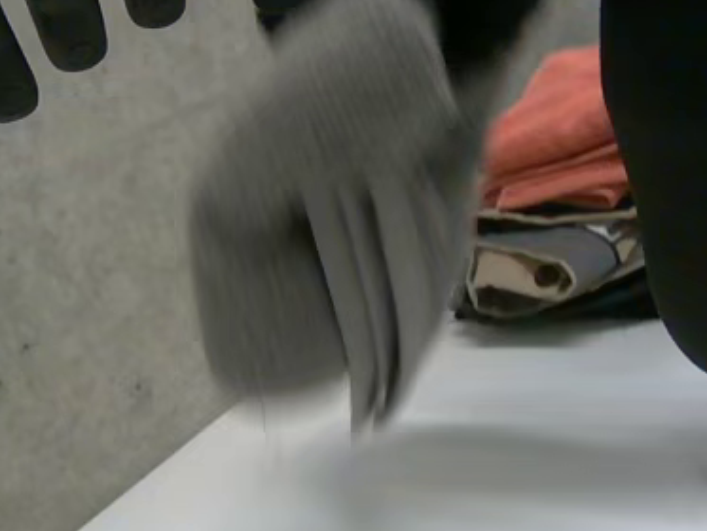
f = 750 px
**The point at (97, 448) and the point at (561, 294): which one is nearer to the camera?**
the point at (561, 294)

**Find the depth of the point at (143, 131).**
approx. 75.2 cm

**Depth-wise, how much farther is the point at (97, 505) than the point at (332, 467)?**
approx. 10.4 cm

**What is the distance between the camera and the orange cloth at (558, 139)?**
approx. 60.1 cm

